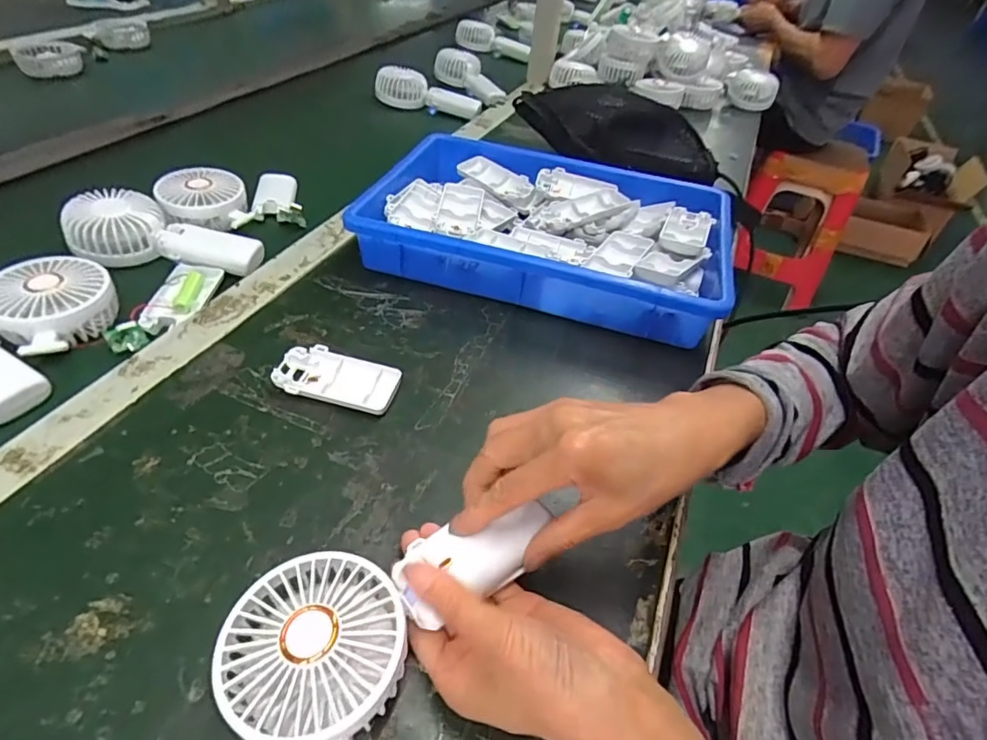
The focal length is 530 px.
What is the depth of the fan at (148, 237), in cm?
52.7
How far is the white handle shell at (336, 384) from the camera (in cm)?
41.9
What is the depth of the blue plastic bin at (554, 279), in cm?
57.3
